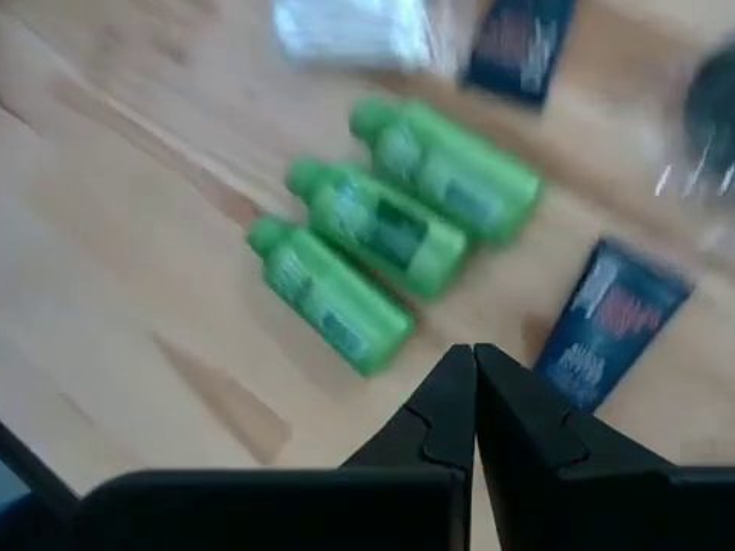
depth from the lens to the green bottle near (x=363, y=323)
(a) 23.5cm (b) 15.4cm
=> a
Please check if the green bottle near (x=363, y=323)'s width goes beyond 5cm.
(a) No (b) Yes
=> a
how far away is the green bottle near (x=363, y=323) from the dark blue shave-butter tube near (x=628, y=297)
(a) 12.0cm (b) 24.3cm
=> a
